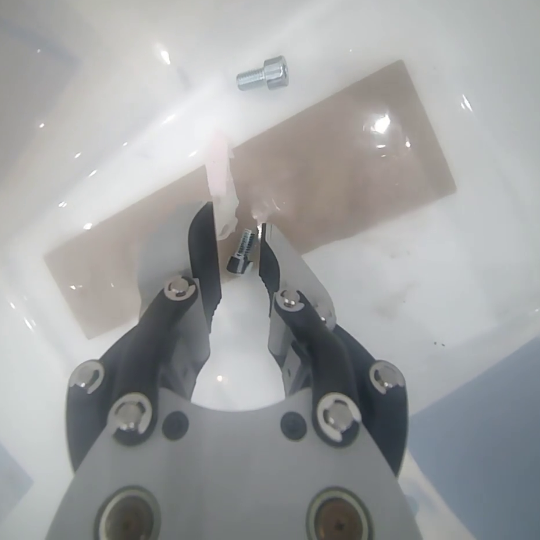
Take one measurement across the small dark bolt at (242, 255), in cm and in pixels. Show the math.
Physical size: about 2.3 cm
Opposite edges: (233, 274), (254, 232)
Size in the image = sqrt((254 - 233)^2 + (274 - 232)^2) = 47 px
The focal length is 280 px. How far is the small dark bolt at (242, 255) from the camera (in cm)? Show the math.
Depth = focal length * physical size / size in the image = 280 * 2.3 / 47 = 13.7 cm
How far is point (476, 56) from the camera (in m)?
0.109
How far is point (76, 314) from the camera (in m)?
0.175
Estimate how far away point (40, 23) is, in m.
0.145
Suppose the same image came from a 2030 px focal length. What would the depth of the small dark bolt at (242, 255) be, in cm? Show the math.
Depth = focal length * physical size / size in the image = 2030 * 2.3 / 47 = 99.3 cm
